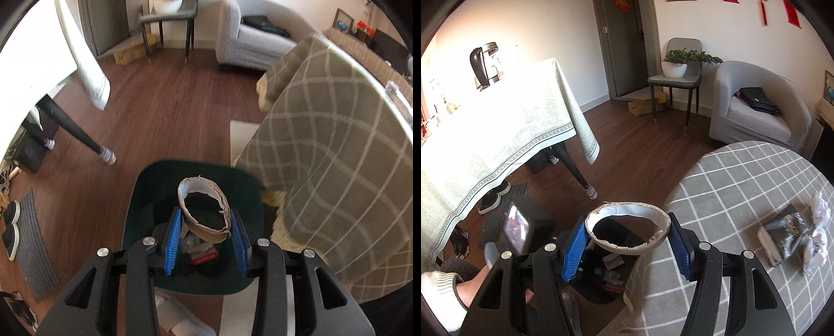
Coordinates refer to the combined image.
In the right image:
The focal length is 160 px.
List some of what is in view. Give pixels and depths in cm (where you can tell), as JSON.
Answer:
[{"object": "bin", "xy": [601, 292]}, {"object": "pale cloth", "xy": [498, 129], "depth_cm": 33.7}, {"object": "round checked table", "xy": [743, 186], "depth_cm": 18.3}, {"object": "plant", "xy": [676, 72], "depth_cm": 106.8}, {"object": "grey armchair", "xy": [756, 109], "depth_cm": 73.1}, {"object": "black packet", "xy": [785, 230]}]

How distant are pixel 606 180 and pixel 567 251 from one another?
2.967 feet

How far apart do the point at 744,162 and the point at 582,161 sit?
1.080 meters

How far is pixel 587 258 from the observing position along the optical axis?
0.537 metres

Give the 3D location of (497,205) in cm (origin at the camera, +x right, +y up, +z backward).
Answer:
(-102.0, -25.2, -91.9)

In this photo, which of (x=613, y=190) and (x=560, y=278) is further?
(x=613, y=190)

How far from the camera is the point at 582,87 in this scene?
1.796 metres

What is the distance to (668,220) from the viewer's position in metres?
0.105

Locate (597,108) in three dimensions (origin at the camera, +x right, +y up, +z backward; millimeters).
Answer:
(-401, 896, -1997)

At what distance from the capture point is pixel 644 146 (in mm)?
1178

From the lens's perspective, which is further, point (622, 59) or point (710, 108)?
point (622, 59)

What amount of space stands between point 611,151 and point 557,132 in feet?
2.354

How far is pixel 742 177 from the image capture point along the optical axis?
0.638 ft

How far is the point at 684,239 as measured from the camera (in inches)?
3.18

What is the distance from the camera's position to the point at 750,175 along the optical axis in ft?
0.638

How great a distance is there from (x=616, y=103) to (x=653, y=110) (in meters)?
0.830

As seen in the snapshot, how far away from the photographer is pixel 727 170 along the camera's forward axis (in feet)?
0.686

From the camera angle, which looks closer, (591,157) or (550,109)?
(550,109)
